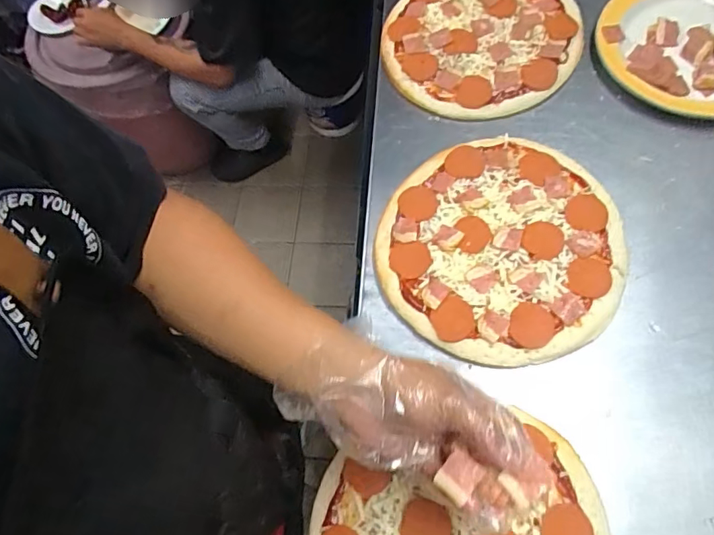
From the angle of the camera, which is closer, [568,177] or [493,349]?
[493,349]

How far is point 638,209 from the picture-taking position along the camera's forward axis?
578mm

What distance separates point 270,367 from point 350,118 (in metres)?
1.374

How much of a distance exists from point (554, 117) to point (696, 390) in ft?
1.166

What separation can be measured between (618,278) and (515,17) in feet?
1.285

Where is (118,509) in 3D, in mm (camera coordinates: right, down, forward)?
(-127, 128, 279)

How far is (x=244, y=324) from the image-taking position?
0.378 m

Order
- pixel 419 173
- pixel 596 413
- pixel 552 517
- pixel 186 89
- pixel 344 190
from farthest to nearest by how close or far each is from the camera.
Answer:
pixel 344 190
pixel 186 89
pixel 419 173
pixel 596 413
pixel 552 517

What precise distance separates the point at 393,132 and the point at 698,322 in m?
0.416

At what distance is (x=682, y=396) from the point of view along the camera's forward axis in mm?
489

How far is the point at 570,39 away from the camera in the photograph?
672mm

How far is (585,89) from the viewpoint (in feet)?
2.136

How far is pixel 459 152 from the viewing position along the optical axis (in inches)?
24.20

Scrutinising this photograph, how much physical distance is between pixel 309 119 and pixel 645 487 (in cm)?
151.7

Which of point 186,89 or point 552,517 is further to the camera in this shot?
point 186,89

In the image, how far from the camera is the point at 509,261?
54.3cm

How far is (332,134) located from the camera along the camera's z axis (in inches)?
69.32

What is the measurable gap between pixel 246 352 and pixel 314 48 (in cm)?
119.4

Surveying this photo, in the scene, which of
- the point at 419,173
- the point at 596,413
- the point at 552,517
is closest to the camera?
the point at 552,517

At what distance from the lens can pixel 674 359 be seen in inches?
19.93

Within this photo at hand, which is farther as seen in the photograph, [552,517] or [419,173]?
[419,173]

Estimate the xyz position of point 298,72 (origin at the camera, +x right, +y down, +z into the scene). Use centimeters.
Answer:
(-16.4, -54.9, 144.6)

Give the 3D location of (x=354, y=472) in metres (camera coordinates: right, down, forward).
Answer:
(-0.001, 0.193, 0.485)
